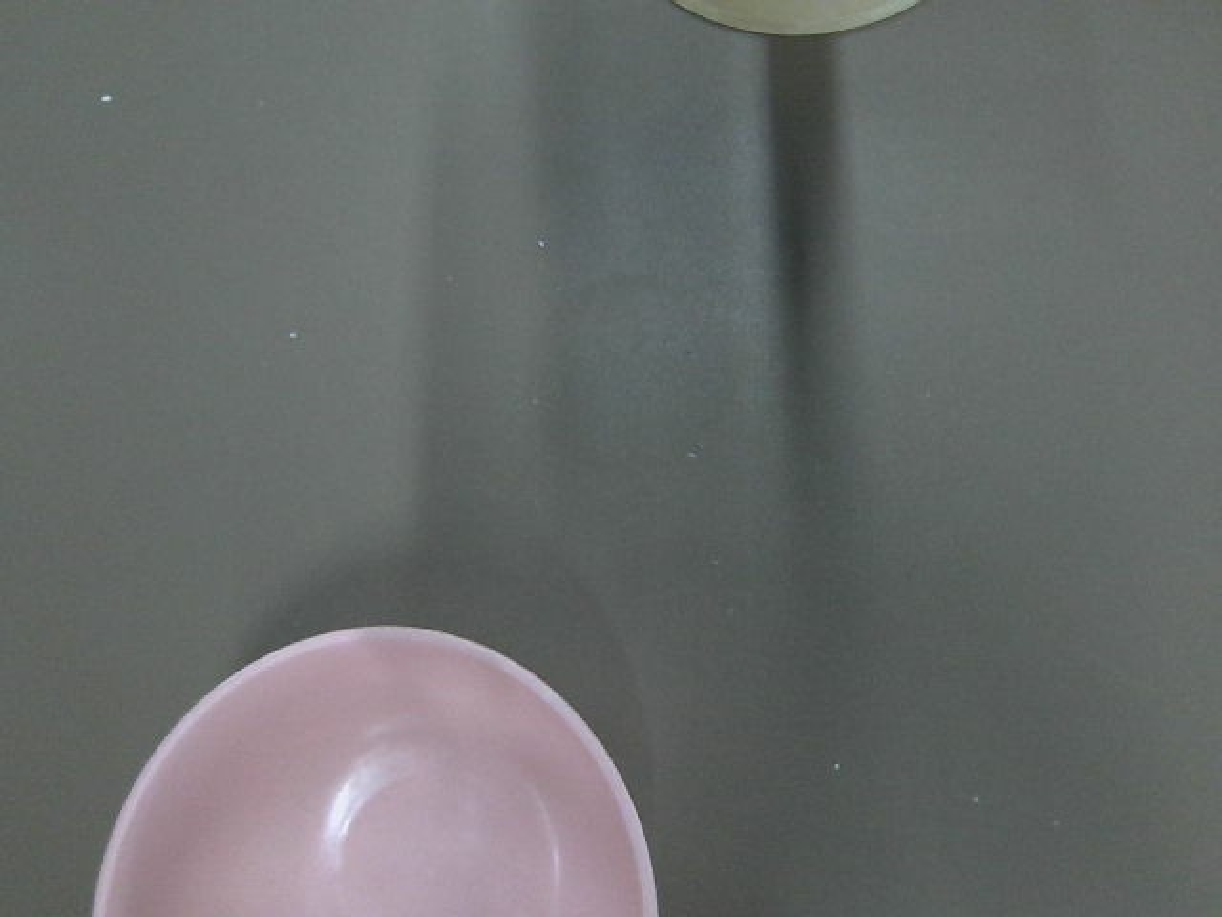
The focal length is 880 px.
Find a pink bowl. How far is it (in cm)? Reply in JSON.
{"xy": [379, 772], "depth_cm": 26.5}
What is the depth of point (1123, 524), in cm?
26.8
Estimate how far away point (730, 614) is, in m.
0.272
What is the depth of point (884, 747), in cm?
25.9
